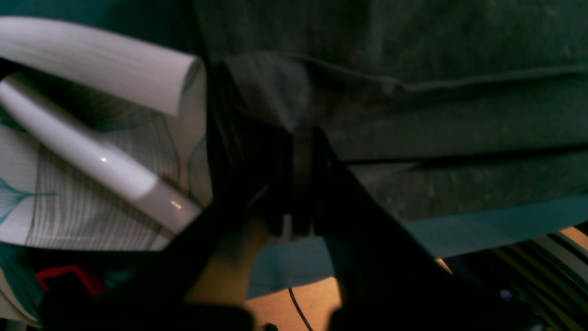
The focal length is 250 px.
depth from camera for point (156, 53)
about 0.083 m
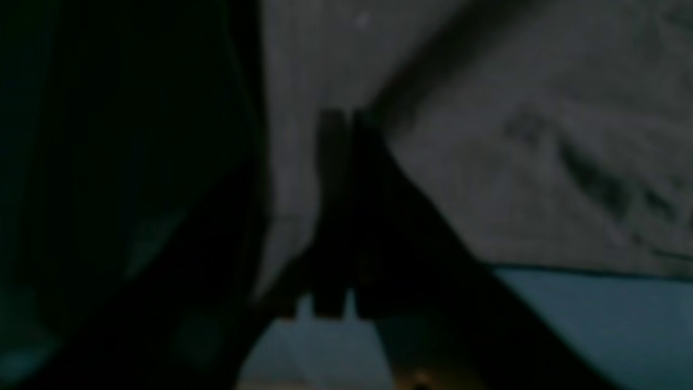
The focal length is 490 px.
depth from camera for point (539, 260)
about 0.166 m
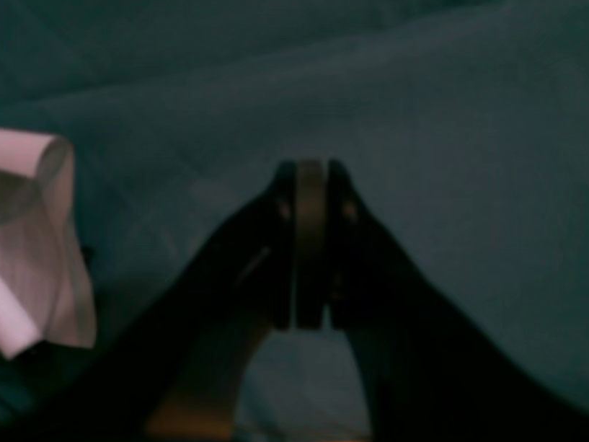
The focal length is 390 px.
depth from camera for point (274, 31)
about 0.170 m
